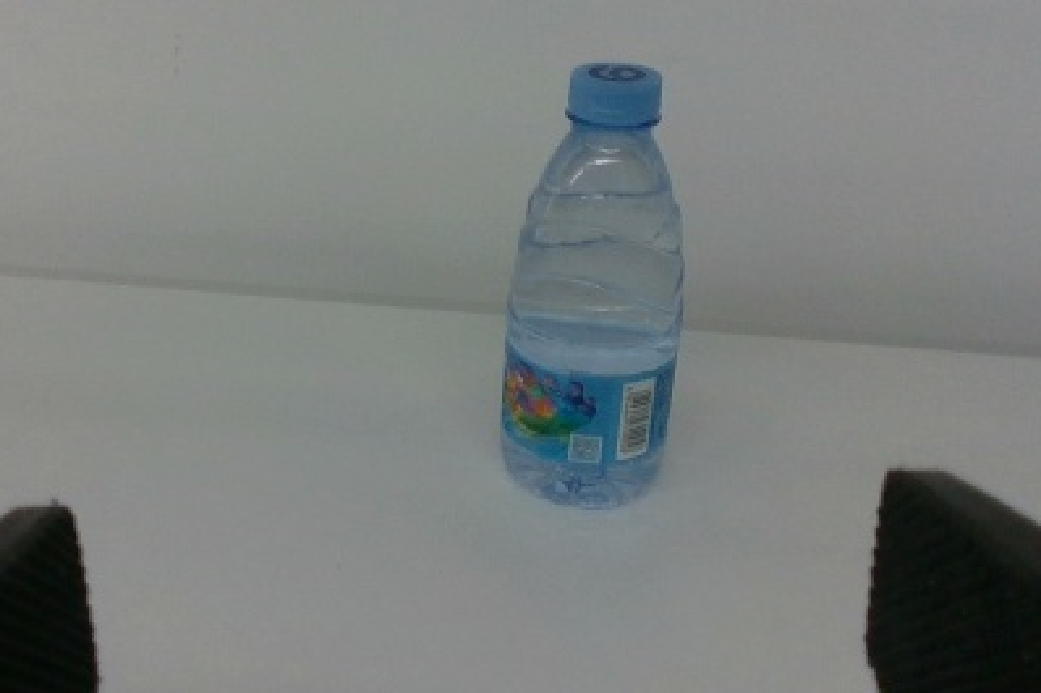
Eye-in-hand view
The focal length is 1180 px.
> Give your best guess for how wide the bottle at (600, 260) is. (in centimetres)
Close to 6.4cm.
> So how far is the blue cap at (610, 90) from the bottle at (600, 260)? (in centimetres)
Roughly 6.3cm.
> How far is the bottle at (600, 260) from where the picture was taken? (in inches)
The camera is 17.4in from the bottle at (600, 260).
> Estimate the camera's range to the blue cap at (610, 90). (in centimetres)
Approximately 43.4cm.
